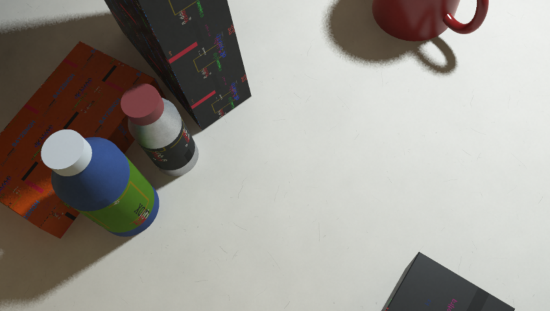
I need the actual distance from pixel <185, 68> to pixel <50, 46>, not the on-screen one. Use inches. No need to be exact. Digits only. 9
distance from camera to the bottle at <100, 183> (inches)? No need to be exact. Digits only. 14
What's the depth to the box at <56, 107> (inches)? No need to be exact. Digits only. 18
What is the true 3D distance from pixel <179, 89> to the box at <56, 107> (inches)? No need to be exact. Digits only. 5
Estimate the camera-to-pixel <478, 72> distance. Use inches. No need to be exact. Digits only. 19
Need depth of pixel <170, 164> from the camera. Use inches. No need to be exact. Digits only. 17
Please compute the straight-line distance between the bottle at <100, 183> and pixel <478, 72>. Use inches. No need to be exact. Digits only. 14
